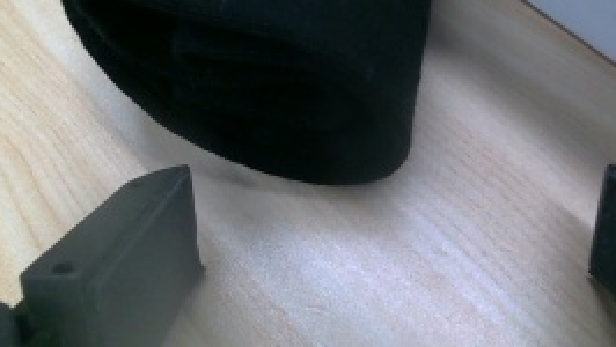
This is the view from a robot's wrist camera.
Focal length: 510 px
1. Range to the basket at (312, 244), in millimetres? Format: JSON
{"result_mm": null}
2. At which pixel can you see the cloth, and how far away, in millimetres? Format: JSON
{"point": [255, 26], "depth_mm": 79}
